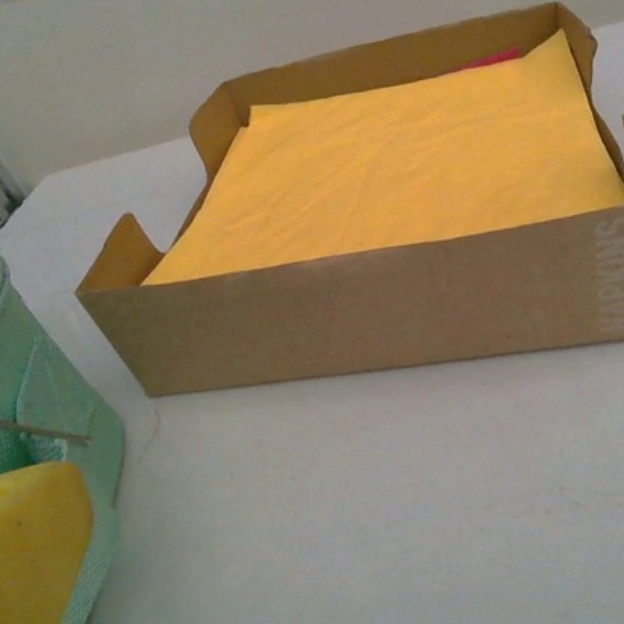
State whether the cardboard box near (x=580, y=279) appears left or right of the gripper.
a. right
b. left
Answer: a
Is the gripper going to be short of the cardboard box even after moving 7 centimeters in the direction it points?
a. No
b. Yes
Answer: b
